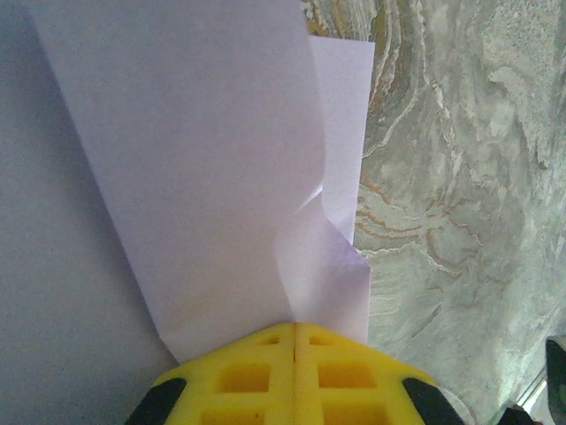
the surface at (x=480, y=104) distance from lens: 128 millimetres.
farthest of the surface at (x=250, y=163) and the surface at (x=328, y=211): The surface at (x=328, y=211).
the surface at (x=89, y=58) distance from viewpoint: 47 millimetres.
